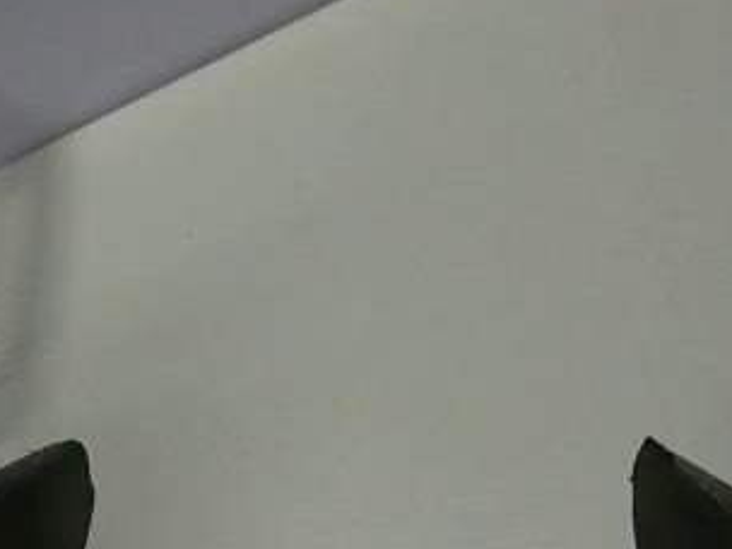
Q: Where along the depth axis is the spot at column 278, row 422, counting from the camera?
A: Approximately 0.514 m
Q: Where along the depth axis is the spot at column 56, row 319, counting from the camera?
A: Approximately 0.655 m
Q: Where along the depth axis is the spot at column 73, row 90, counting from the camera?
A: Approximately 0.725 m
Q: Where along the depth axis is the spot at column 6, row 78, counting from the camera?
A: Approximately 0.710 m
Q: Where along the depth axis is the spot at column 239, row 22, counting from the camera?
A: Approximately 0.682 m
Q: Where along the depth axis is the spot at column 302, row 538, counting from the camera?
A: Approximately 0.471 m
